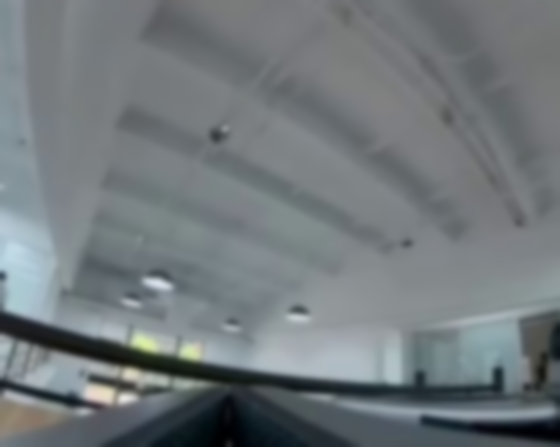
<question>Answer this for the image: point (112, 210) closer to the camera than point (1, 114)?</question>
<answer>No.</answer>
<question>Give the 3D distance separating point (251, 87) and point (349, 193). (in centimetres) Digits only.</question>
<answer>234</answer>
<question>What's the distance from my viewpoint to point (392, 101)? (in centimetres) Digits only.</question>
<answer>302</answer>
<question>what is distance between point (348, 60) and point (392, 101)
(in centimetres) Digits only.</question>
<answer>70</answer>
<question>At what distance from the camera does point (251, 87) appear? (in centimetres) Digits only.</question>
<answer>293</answer>
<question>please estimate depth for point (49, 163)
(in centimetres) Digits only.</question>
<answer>180</answer>
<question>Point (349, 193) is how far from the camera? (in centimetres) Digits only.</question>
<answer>455</answer>
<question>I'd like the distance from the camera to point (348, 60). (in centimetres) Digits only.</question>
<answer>267</answer>
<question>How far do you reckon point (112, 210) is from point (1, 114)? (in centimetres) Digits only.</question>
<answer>260</answer>
